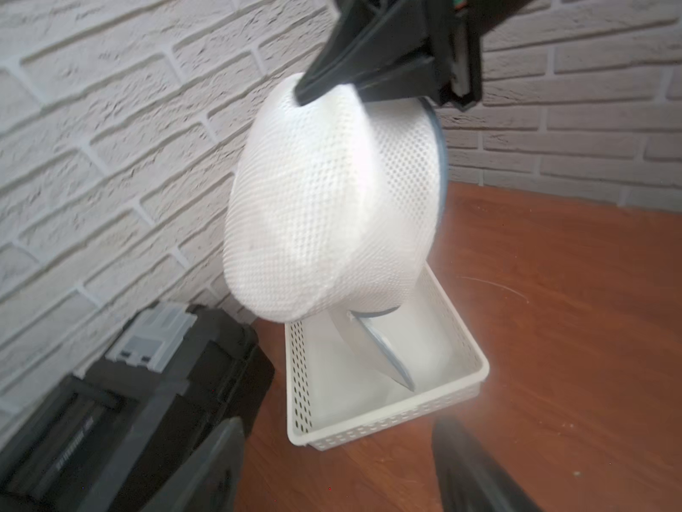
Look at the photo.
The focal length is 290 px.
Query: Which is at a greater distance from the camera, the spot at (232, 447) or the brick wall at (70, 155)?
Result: the brick wall at (70, 155)
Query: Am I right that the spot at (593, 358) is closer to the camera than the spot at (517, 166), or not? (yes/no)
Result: yes
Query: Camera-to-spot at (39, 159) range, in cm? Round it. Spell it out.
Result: forty centimetres
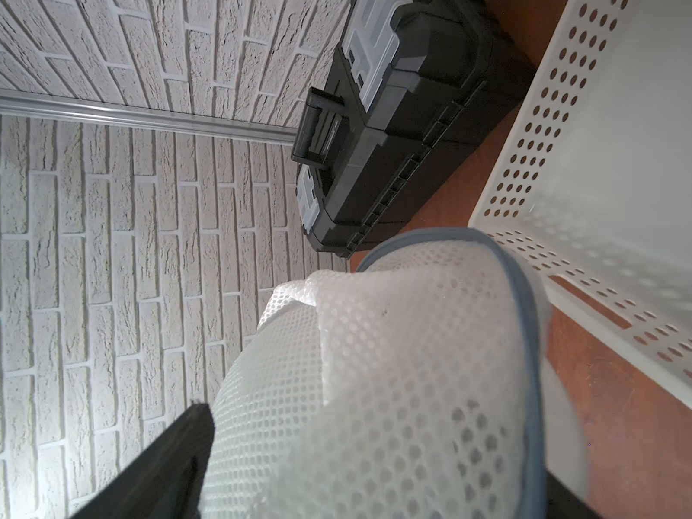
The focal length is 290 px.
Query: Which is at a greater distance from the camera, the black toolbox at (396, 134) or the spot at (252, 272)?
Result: the spot at (252, 272)
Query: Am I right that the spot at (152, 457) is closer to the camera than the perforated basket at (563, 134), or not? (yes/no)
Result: yes
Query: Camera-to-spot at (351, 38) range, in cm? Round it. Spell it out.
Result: thirty-nine centimetres
